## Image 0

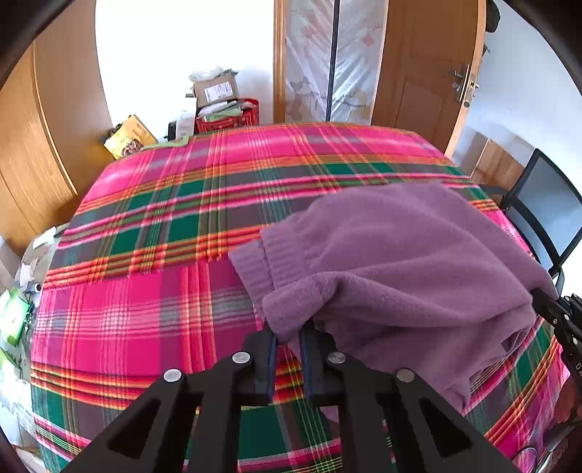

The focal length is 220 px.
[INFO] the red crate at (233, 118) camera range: 0.833 m.
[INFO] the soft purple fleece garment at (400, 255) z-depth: 0.131 m.
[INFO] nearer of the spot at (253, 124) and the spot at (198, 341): The spot at (198, 341).
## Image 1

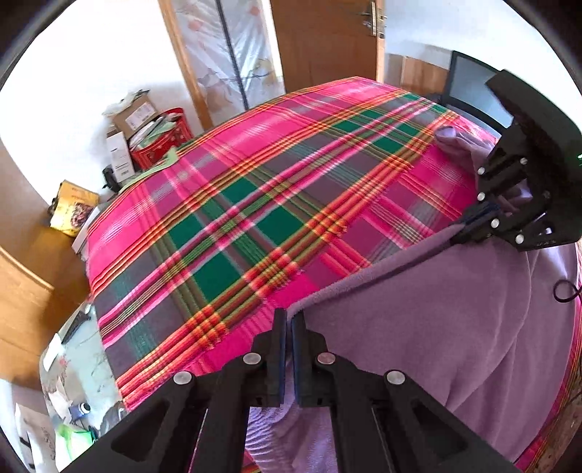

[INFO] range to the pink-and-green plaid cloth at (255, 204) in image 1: 0.233 m.
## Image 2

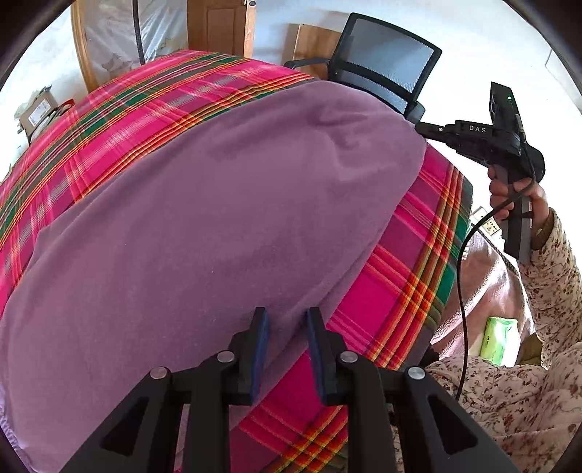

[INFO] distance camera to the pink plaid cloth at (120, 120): 0.201 m.
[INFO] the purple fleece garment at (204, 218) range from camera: 0.144 m.
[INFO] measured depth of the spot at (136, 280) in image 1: 0.204 m.
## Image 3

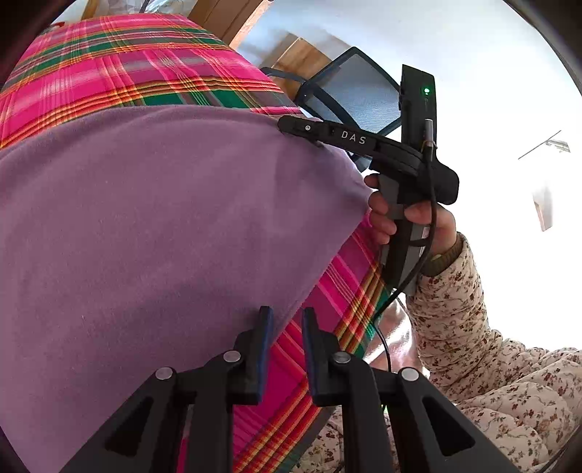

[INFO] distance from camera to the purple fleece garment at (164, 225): 0.106 m.
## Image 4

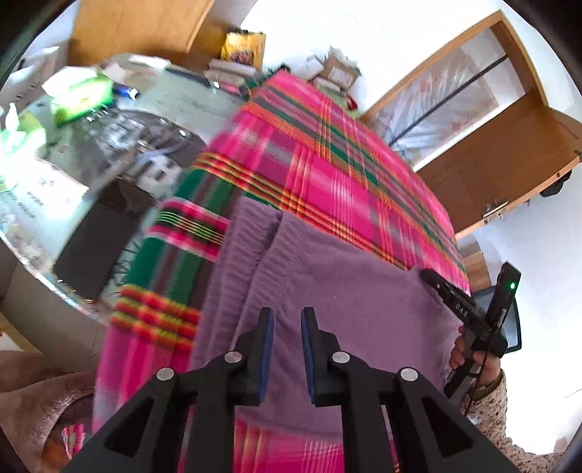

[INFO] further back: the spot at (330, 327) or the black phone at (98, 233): The black phone at (98, 233).
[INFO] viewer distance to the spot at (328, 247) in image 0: 0.155 m.
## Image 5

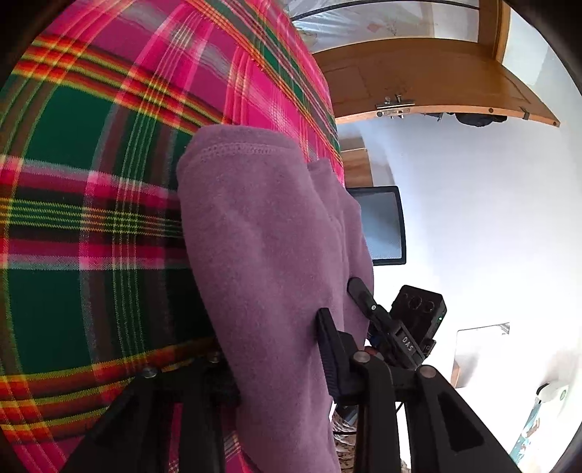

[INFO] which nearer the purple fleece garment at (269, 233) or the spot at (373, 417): The spot at (373, 417).
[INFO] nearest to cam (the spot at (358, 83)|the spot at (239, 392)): The spot at (239, 392).
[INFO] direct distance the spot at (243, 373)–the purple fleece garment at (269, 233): 0.063 m.
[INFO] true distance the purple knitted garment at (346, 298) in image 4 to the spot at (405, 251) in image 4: 0.197 m.
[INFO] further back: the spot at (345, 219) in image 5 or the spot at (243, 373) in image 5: The spot at (345, 219) in image 5.
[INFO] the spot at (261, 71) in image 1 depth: 1.246 m.
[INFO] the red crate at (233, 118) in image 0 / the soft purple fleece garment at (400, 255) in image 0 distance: 0.977 m.
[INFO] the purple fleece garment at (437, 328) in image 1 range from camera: 0.128 m.
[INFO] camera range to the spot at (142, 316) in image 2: 0.114 m.
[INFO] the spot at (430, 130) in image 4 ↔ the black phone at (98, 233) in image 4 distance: 2.074 m.
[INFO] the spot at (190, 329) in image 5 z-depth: 0.106 m.
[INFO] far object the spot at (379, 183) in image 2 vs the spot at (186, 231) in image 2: The spot at (379, 183) in image 2.
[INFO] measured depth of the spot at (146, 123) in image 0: 0.896 m.
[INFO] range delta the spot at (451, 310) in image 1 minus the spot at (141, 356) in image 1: -0.027 m.
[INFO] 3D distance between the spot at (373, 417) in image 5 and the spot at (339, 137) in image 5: 1.533 m.
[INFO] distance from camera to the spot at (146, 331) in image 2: 0.111 m.
